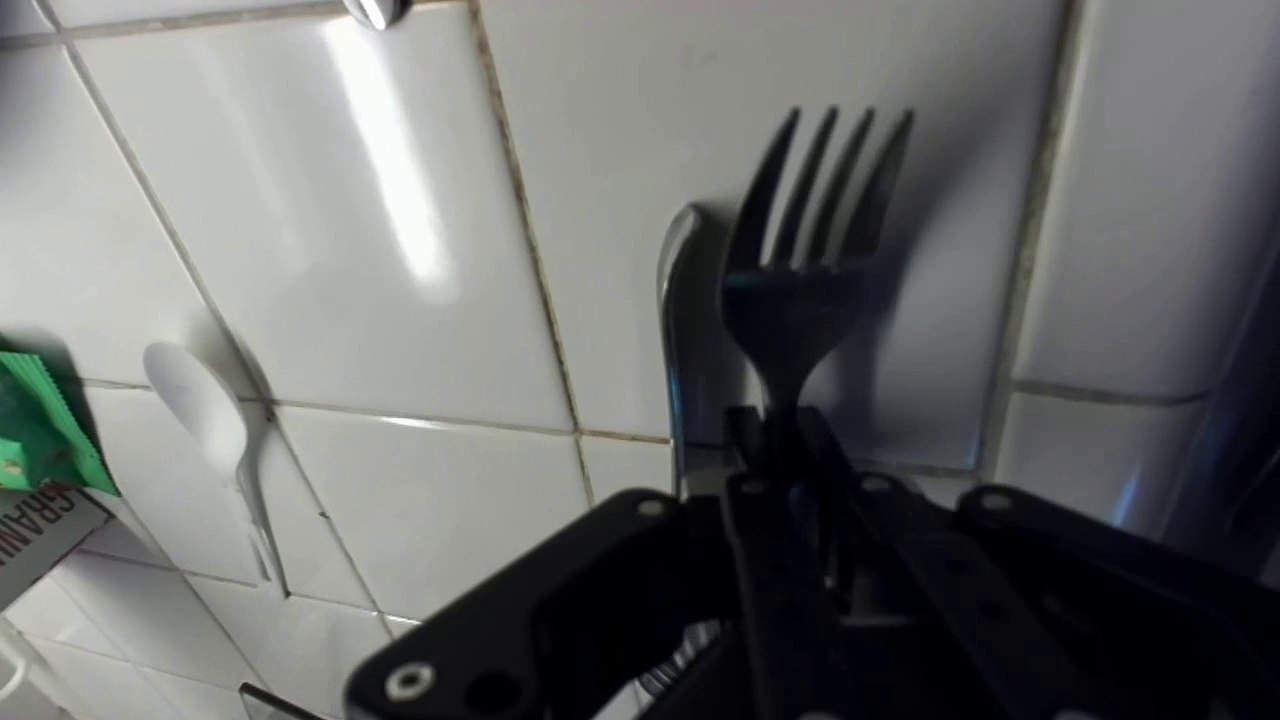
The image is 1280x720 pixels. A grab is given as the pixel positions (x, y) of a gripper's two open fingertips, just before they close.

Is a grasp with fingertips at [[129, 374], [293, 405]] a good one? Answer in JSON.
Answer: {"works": true}

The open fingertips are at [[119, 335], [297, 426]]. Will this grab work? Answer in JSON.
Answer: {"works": true}

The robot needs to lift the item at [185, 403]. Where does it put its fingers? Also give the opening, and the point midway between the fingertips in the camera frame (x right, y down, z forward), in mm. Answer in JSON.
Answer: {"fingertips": [[178, 436], [287, 399]], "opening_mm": 66, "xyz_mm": [-139, 18, 245]}

